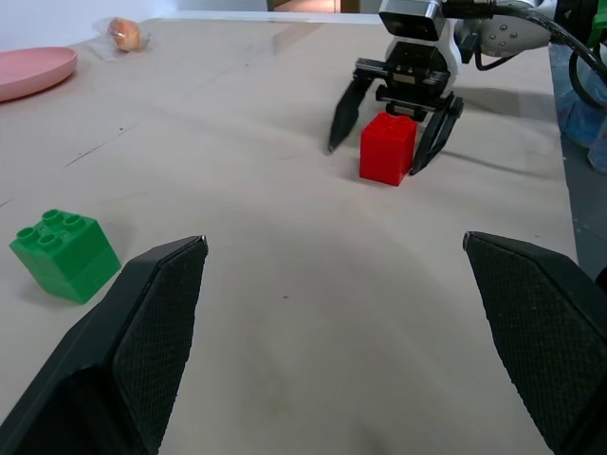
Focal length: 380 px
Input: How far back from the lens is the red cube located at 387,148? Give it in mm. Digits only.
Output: 254
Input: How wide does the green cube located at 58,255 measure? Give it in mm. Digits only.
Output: 44
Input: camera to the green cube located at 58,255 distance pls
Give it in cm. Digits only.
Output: 18.6
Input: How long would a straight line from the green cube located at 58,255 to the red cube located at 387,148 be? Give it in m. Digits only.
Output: 0.204
